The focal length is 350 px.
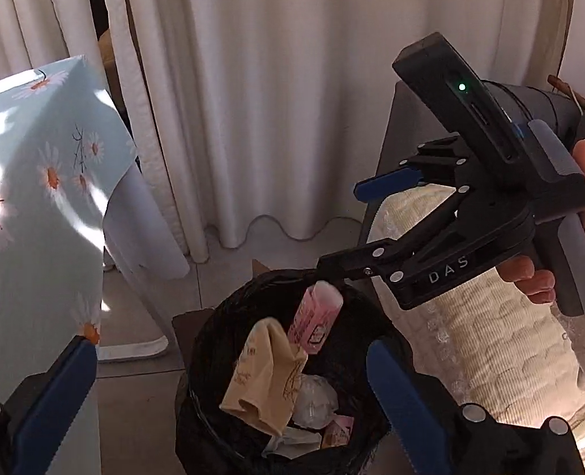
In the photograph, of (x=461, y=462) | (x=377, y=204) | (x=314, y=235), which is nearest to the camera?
(x=461, y=462)

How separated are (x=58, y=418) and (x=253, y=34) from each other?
79.7 centimetres

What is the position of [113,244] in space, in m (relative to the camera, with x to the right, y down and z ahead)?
(-0.280, 0.011, 0.499)

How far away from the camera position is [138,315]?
0.892m

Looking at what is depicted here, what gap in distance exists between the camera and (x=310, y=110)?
0.827m

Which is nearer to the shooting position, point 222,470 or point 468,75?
point 468,75

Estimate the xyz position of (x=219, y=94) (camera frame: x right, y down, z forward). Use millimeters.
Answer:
(-154, -323, 725)

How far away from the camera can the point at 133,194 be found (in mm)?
456

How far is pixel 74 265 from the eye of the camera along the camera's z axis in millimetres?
244

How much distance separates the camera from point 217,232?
3.565 ft

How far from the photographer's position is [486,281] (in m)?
0.553

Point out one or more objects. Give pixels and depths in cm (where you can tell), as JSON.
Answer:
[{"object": "cream quilted cushion", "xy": [491, 316], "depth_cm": 51.7}, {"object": "tan paper bag", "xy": [265, 379]}]

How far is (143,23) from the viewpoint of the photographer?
537 millimetres

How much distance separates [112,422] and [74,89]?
0.757 metres

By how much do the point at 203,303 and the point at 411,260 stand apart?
2.758 feet

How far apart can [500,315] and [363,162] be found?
2.015 ft

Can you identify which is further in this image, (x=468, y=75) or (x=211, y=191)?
(x=211, y=191)

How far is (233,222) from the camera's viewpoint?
1013 millimetres
